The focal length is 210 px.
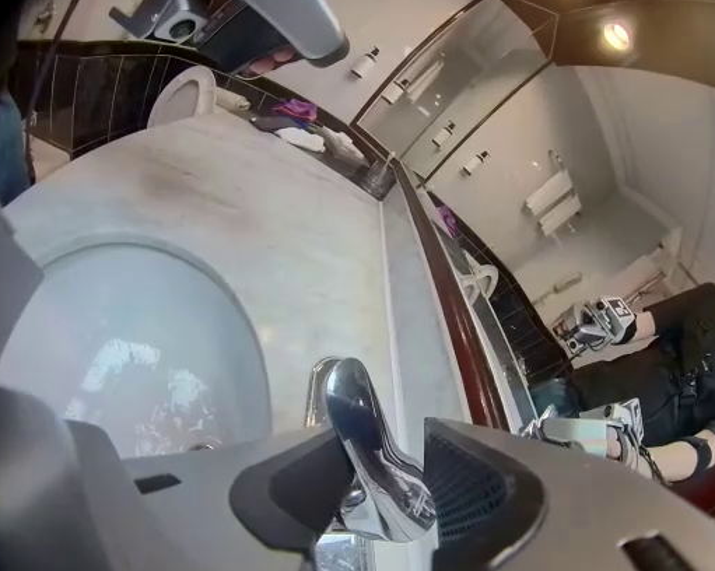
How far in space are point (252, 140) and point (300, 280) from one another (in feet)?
1.523

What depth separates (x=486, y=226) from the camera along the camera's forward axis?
1303 mm

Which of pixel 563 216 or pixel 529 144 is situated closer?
pixel 529 144

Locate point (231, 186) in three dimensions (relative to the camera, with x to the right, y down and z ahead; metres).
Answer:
(-0.220, -0.172, 0.335)

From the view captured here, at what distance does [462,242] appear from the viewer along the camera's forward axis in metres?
1.437

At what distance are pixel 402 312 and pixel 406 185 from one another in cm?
43.7

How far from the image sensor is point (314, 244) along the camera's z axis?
366mm

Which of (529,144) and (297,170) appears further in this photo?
(529,144)

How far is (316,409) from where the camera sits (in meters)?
0.190

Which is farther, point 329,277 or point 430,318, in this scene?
point 329,277

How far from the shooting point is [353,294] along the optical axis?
0.340 metres

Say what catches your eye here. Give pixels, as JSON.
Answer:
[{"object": "chrome faucet lever", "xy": [370, 458]}]

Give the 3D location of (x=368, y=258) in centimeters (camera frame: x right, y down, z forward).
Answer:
(2.3, -5.8, 44.3)

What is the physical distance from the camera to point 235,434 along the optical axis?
149mm

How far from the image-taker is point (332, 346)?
25.5 cm

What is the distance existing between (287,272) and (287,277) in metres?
0.011

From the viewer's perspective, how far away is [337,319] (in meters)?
0.288

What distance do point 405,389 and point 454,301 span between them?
0.130 m
